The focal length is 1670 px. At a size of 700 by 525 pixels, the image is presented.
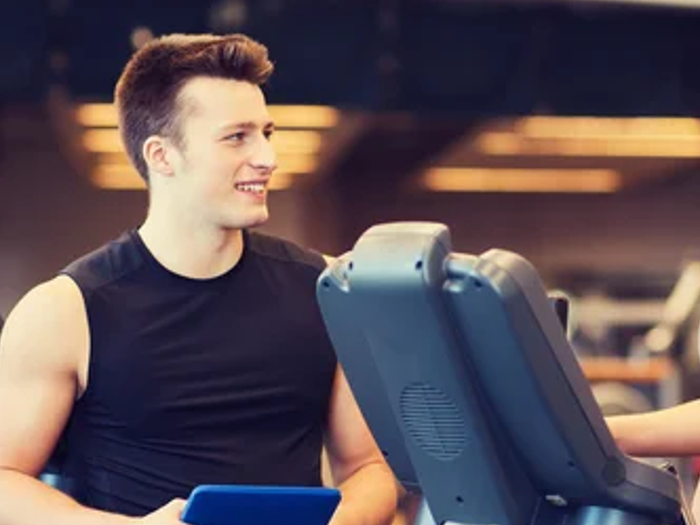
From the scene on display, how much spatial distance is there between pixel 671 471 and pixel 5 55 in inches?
207

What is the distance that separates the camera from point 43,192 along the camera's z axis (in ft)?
41.8

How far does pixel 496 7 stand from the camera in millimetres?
7274

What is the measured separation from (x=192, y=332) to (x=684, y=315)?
233 inches

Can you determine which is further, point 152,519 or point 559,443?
point 152,519

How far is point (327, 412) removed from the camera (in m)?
2.44

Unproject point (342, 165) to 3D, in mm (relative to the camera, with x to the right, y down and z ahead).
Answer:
(-59, -789, 13614)

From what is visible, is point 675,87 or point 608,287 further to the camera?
point 608,287

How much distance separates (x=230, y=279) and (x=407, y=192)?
38.3 ft

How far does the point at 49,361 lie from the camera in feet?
7.44

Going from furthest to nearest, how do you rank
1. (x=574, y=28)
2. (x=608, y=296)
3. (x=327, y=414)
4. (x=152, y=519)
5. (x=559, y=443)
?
(x=608, y=296)
(x=574, y=28)
(x=327, y=414)
(x=152, y=519)
(x=559, y=443)

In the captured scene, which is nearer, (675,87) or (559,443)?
(559,443)

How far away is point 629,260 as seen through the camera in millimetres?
13950

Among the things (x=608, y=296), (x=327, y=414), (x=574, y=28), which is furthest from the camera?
(x=608, y=296)

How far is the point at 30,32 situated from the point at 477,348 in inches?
212

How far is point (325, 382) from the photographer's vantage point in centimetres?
239

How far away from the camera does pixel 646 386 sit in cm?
899

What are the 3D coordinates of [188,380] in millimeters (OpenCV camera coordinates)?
(-221, 162, 2309)

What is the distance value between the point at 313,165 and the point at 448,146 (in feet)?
3.33

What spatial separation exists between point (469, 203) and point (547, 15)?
6473 millimetres

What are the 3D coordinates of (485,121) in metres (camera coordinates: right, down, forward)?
(0.61, -0.63, 7.47)

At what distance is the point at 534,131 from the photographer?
32.9 feet

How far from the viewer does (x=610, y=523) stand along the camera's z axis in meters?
1.82
